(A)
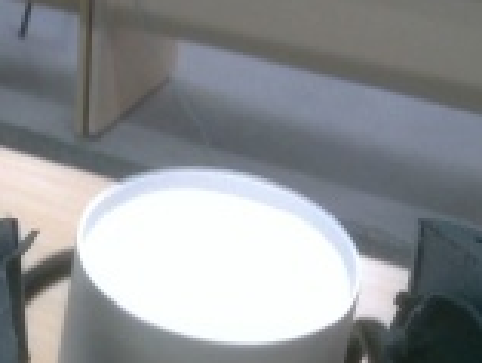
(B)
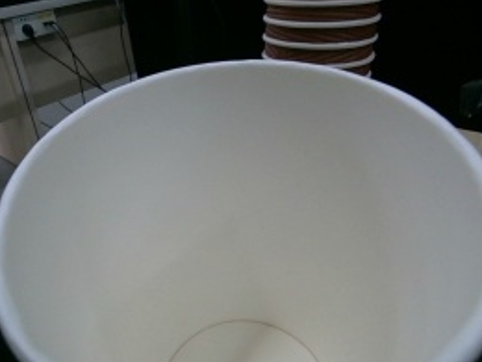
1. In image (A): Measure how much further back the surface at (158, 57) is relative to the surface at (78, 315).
About 1878mm.
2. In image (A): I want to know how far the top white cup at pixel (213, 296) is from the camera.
About 93mm.
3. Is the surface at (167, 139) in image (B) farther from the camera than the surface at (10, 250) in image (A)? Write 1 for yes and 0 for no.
1
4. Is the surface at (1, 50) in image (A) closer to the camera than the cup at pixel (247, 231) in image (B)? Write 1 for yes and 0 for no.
0
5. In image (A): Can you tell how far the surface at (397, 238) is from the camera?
About 1636mm.
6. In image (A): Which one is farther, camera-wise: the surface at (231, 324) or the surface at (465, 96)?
The surface at (465, 96).
